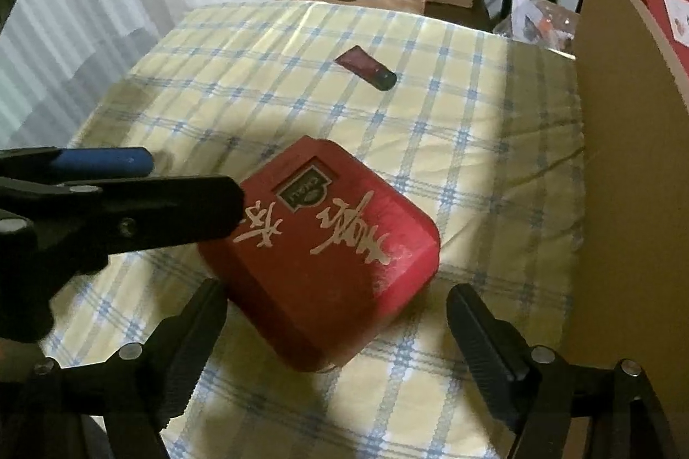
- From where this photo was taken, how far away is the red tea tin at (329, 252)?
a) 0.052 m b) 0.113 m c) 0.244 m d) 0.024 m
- b
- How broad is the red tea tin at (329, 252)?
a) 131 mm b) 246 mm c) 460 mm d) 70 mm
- d
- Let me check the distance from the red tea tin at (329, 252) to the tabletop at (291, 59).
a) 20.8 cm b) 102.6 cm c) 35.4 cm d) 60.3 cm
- a
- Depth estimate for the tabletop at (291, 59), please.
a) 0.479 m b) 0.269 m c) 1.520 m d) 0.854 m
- b
